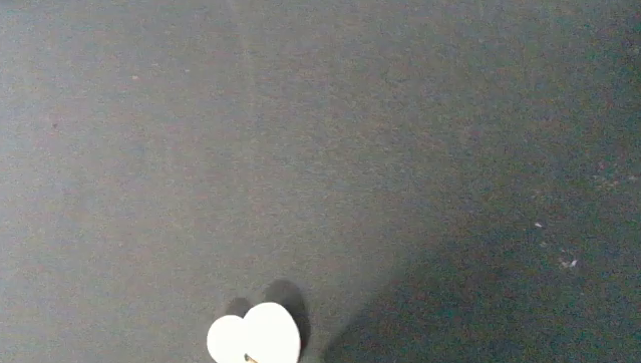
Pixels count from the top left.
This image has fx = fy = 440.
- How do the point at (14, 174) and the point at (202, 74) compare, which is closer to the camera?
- The point at (202, 74)
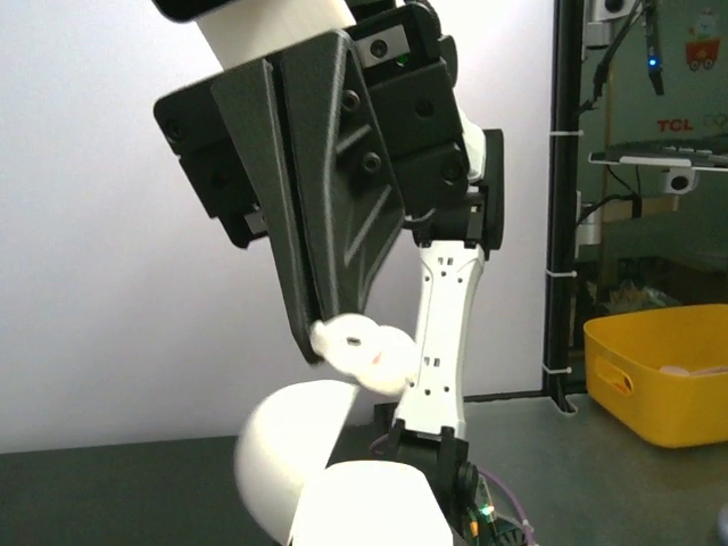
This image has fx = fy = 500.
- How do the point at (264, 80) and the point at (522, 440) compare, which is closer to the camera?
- The point at (264, 80)
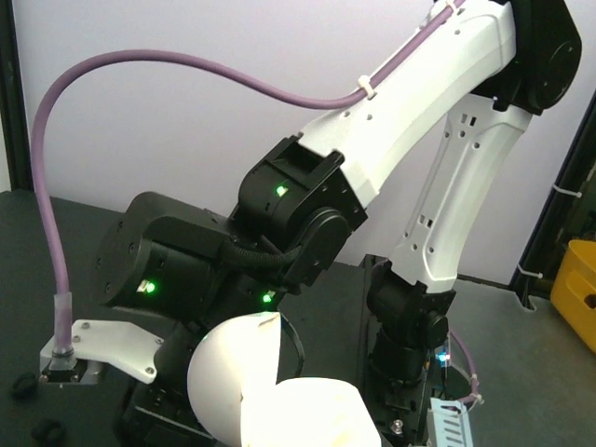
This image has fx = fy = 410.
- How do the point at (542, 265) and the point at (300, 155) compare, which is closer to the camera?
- The point at (300, 155)
